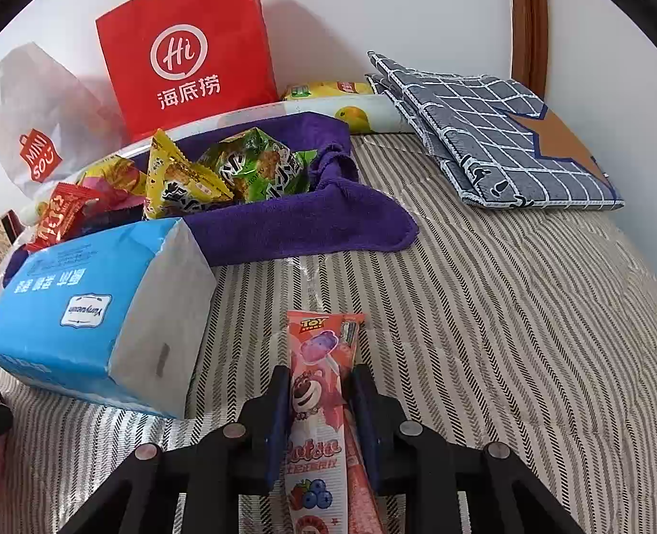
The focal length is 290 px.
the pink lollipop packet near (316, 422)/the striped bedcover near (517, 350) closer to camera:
the pink lollipop packet
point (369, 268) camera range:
17.4 cm
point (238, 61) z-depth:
29.9 cm
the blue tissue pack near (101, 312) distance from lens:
8.5 cm
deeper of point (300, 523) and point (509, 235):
point (509, 235)
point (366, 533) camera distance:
6.2 cm
